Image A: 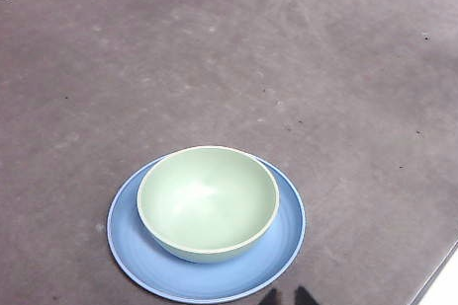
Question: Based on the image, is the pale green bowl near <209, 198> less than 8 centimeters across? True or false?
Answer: false

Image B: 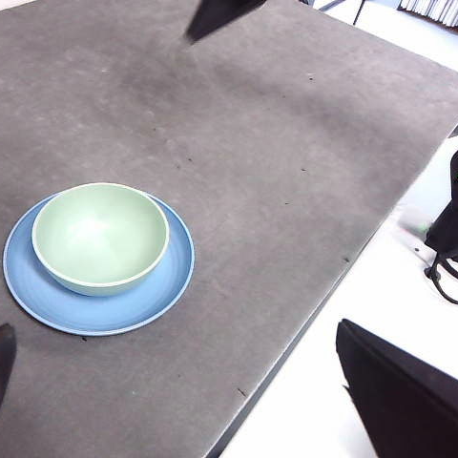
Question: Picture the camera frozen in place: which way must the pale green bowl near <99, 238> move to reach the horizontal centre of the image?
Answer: right

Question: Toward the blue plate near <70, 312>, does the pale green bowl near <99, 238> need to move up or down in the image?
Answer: down

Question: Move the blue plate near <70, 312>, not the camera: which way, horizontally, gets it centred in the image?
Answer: right

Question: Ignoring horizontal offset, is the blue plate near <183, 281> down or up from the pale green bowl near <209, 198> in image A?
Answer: down

